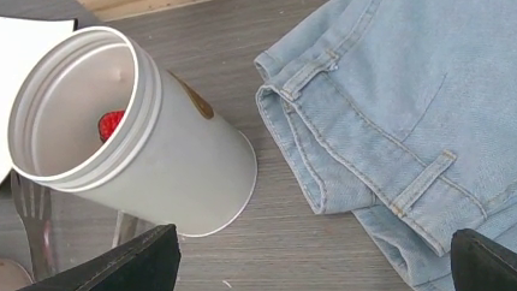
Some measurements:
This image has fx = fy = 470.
Which way does the denim cloth at (434,106) need to move, left or right, to be horizontally centred in the photo? Format: JSON
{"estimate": "left"}
The brown oval label: move left or right to align with the gripper? Format: JSON
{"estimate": "right"}
If the gripper moves 4 inches forward, will its fingertips overshoot the denim cloth at (434,106)? Format: JSON
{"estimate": false}
